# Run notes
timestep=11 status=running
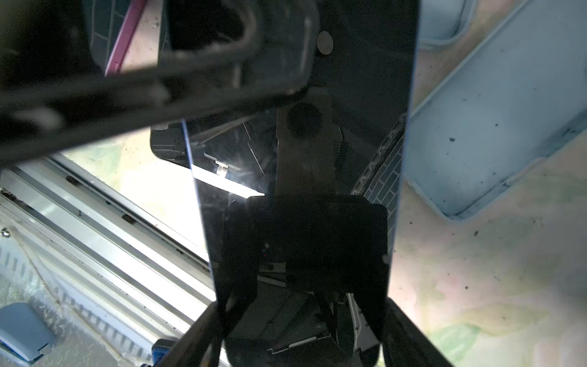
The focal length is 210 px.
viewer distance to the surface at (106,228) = 19.8 centimeters
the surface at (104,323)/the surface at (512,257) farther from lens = the surface at (104,323)
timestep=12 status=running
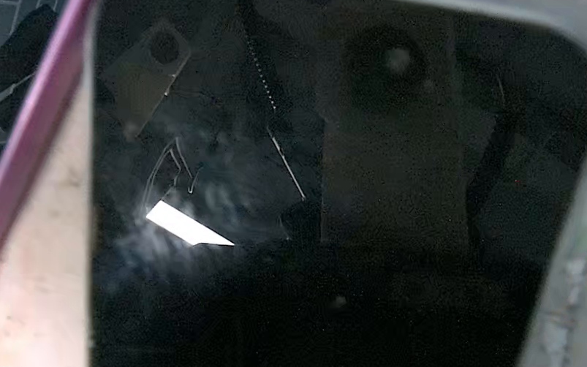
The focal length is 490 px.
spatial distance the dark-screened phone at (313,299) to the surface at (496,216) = 3.2 centimeters
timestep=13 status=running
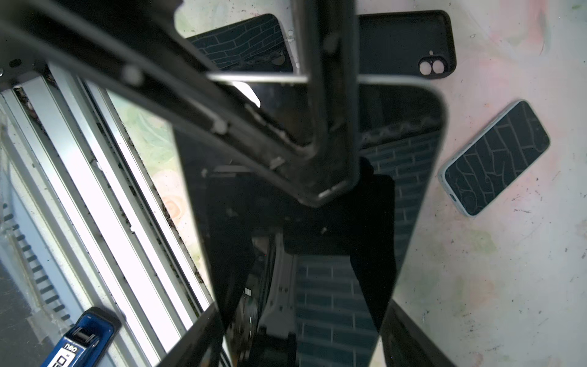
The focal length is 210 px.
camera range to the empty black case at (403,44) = 25.2 centimeters
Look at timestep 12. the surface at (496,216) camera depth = 7.7 centimeters
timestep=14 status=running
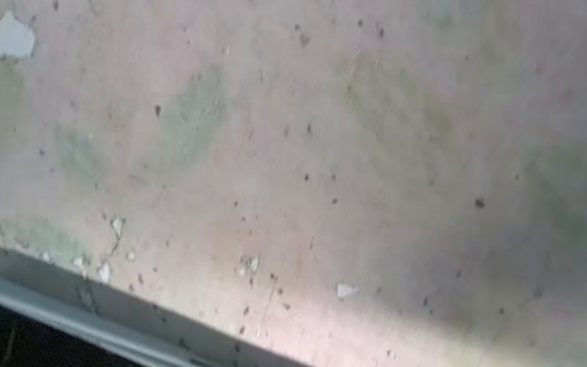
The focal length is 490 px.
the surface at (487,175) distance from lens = 13.7 centimeters
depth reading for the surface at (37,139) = 16.7 centimeters
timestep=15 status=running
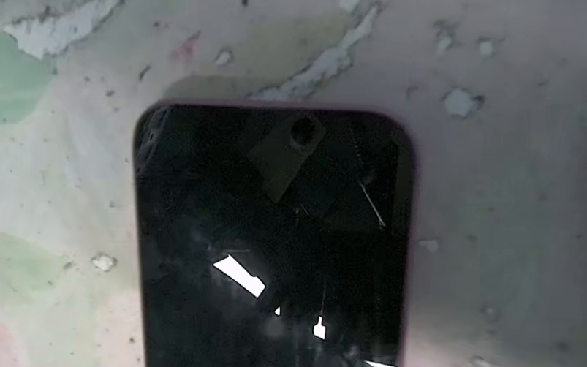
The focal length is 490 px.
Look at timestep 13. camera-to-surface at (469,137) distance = 27.2 centimeters
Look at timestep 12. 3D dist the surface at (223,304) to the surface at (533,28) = 6.3 centimeters
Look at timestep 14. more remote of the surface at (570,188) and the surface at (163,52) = the surface at (163,52)
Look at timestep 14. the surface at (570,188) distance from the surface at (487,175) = 2.2 centimeters
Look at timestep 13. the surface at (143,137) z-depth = 22.5 centimeters
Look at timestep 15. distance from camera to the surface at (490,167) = 11.6 centimeters
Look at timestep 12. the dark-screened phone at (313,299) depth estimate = 8.4 centimeters
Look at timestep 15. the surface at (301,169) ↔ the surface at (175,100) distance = 3.9 centimeters
